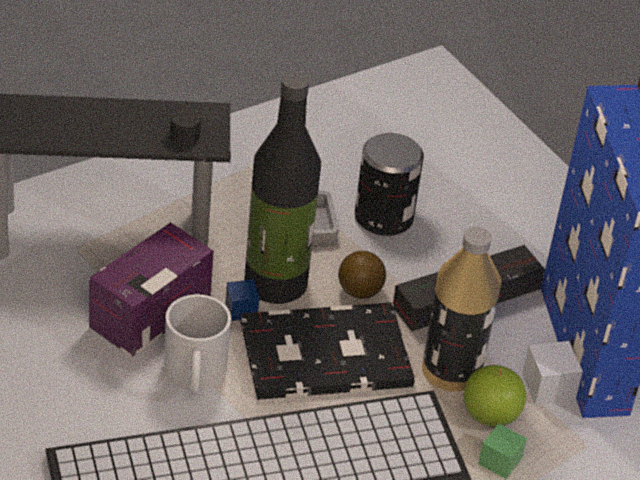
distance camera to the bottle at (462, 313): 6.5 ft.
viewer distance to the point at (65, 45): 12.6 ft.
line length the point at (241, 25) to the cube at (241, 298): 6.3 ft.
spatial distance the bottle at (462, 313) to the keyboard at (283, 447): 0.8 ft.
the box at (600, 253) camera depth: 6.5 ft.
